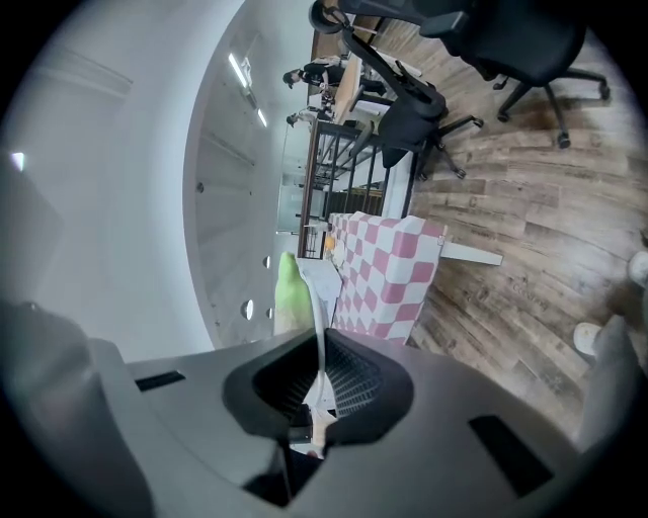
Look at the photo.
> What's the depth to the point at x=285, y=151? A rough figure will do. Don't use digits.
four hundred sixty-two centimetres
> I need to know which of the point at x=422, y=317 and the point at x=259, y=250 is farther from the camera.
the point at x=259, y=250
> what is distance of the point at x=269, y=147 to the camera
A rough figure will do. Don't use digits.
four hundred thirty-six centimetres
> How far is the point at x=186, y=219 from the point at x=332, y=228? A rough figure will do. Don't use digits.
one hundred forty-three centimetres
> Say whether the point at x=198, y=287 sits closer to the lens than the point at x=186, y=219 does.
no
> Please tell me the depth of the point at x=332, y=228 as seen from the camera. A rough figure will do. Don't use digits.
one hundred thirteen centimetres
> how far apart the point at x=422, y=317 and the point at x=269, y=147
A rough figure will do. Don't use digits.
five hundred ninety-five centimetres
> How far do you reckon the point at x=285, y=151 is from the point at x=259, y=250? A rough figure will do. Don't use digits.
three hundred sixty-six centimetres
